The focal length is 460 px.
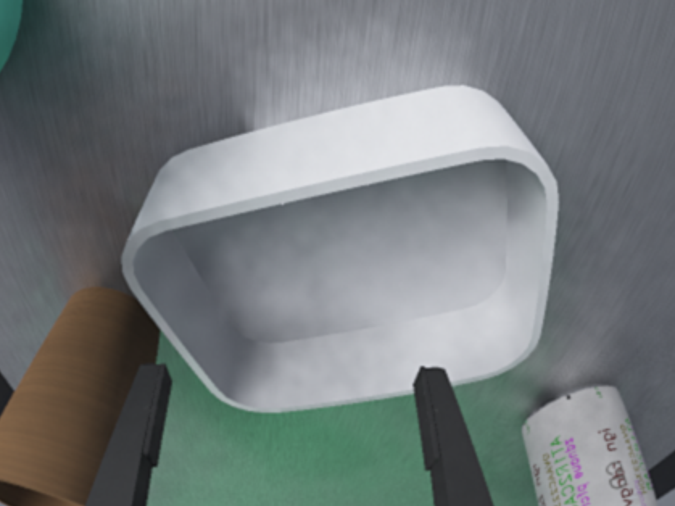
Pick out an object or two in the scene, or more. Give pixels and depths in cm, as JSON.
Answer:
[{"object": "cup", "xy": [68, 408], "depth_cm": 13.4}, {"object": "can", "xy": [590, 479], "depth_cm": 21.8}, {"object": "tray", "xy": [350, 253], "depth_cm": 17.2}]

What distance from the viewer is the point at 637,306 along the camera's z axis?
0.697 ft

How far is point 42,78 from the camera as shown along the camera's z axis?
118 mm

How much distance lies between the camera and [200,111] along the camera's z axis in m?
0.133

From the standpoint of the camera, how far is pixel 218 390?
0.172 m

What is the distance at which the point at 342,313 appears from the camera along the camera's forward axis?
19.5 centimetres

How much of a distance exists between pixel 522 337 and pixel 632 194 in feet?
0.243

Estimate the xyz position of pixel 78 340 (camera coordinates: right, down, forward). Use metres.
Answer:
(-0.100, 0.035, 0.157)

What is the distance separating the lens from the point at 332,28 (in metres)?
0.118

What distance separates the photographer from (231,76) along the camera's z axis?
126mm

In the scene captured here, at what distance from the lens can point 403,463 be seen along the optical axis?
12.73 inches

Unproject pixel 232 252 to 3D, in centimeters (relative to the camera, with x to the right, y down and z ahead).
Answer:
(-3.9, 0.0, 16.8)

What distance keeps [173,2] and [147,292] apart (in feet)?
0.287
